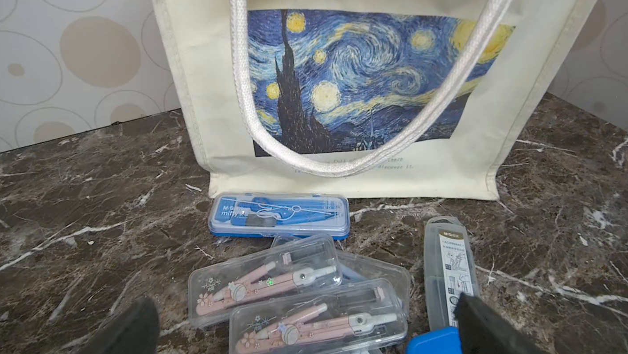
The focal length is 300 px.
Where is the bag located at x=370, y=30 relative to my fingertips, in my own frame (mm)? A rough figure will do. Count right and down and forward as positive.
[+56, -54, +212]
How much more forward travel do the fingers need to be level with the blue-based case located at x=254, y=215 (mm)? A rough figure will do.
205
distance gripper fingertips→the labelled case located at x=290, y=269 (mm)? A rough figure will do.
183
lateral offset of the blue-based case located at x=254, y=215 from the gripper fingers (mm)? A rough figure will do. Positive means right.
-58
